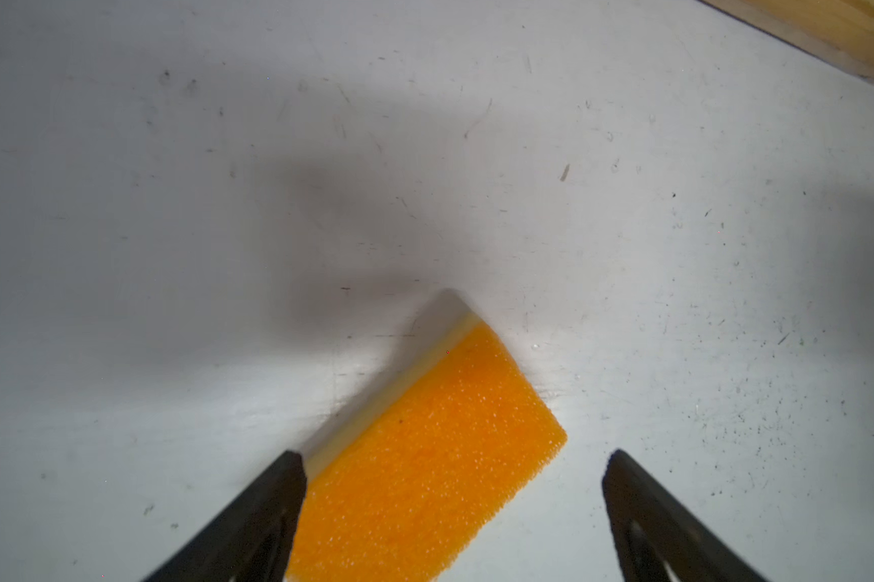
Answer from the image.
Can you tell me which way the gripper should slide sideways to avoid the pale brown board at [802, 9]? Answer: Left.
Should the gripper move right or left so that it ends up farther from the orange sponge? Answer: Right.
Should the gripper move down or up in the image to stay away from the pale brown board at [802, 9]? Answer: Down.
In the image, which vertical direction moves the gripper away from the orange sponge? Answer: Up.
